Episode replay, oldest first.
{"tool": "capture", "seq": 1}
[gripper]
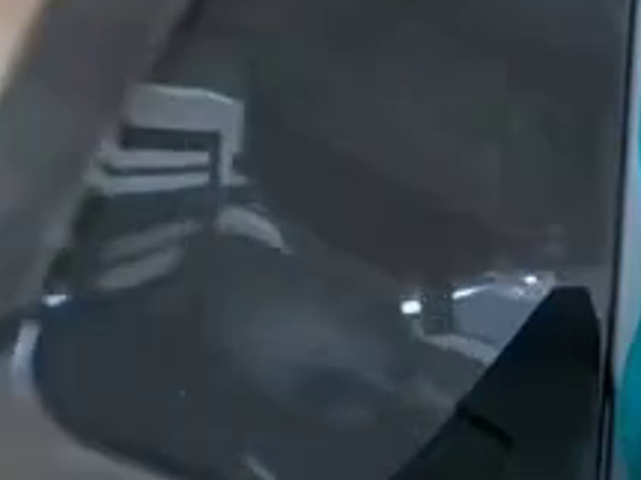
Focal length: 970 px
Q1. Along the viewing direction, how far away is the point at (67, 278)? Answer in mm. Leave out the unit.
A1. 188

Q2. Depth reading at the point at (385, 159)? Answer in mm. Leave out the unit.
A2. 183

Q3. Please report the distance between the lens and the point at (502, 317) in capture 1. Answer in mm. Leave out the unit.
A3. 188

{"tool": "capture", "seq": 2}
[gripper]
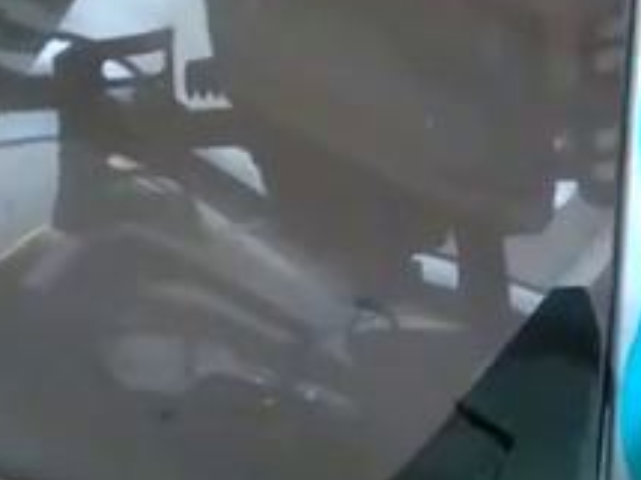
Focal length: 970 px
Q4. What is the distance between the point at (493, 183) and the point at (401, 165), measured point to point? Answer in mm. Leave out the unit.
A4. 15

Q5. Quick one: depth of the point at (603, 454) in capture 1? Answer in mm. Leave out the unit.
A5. 70

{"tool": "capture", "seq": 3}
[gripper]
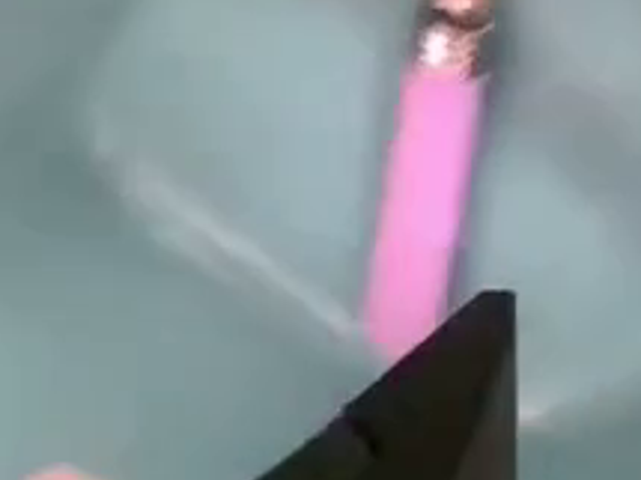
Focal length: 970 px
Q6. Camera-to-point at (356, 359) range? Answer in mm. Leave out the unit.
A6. 223

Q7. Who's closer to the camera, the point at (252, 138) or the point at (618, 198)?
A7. point at (618, 198)

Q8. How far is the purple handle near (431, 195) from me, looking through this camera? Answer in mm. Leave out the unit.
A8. 181

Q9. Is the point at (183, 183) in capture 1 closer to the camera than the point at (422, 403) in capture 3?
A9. No.

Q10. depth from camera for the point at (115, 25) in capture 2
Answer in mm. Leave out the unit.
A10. 143

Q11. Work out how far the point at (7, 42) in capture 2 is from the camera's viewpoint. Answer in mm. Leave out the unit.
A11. 144

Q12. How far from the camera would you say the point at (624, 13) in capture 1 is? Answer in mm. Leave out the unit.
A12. 177

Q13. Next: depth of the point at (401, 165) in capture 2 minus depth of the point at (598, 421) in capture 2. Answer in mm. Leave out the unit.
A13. 76

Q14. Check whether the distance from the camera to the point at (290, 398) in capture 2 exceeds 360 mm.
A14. No.

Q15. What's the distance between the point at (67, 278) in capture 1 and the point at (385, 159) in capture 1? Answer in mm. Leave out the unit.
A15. 61

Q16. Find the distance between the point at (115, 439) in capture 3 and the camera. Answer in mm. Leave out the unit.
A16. 191

